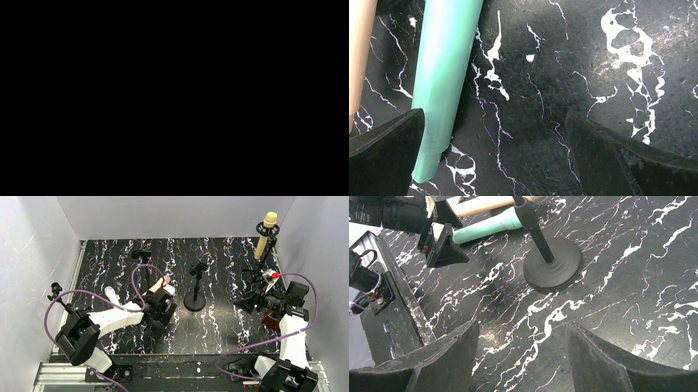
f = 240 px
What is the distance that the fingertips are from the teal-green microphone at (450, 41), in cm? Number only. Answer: 5.3
